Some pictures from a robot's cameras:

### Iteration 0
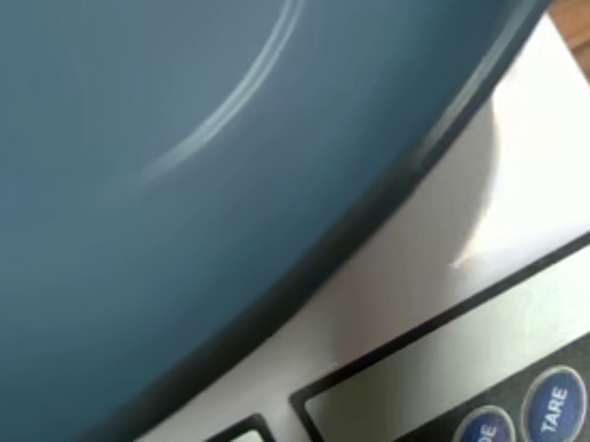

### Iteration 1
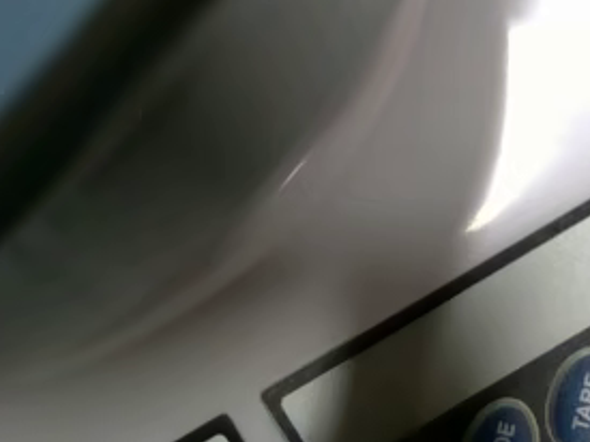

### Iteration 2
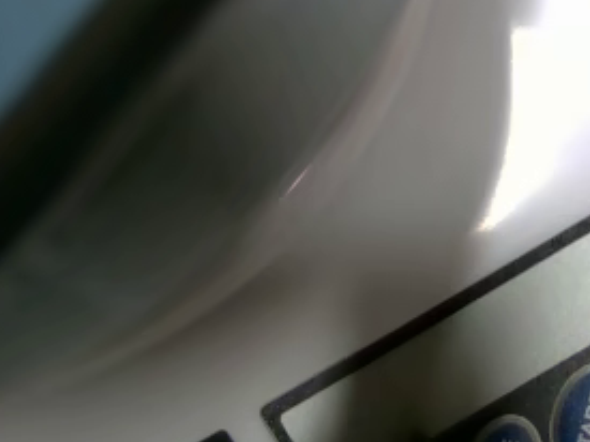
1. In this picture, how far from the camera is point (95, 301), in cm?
Its depth is about 10.4 centimeters.
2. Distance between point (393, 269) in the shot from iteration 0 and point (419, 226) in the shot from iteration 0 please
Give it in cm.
Somewhere around 0.9 centimeters.
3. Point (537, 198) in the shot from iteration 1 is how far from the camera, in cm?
It's about 9.4 centimeters away.
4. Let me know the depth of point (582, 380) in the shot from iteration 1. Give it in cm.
The camera is 9.3 centimeters from point (582, 380) in the shot from iteration 1.
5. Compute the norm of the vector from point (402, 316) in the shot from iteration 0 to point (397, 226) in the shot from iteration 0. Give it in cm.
Approximately 1.6 centimeters.
